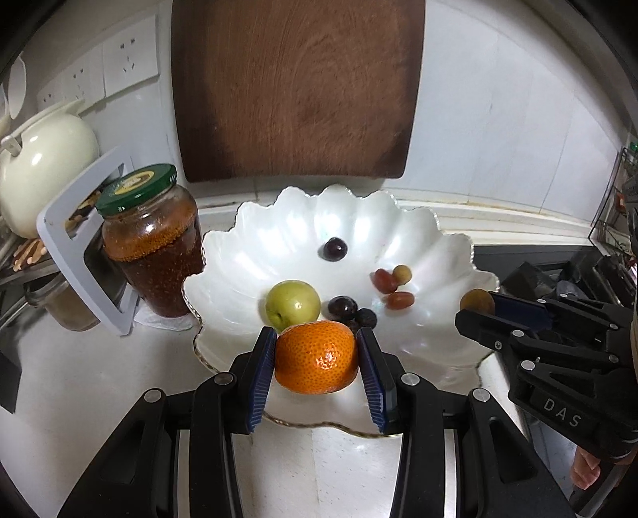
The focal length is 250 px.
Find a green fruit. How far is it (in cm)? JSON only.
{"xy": [293, 302], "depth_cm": 19.7}
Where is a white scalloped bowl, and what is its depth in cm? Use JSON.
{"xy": [255, 243], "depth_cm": 26.5}
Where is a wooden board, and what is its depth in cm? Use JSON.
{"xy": [295, 88], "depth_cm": 19.8}
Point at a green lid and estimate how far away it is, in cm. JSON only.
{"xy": [138, 190], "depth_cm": 14.6}
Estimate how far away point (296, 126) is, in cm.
22.9
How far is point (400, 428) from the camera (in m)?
0.065
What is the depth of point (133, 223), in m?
0.155
